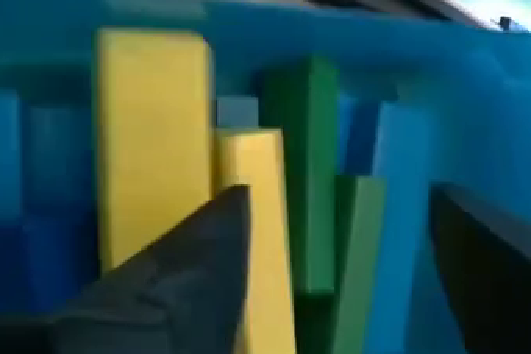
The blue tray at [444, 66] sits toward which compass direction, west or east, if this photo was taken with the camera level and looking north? east
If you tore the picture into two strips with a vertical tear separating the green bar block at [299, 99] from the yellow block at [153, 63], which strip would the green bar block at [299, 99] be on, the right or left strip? right
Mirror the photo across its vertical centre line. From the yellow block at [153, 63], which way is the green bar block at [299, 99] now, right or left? left
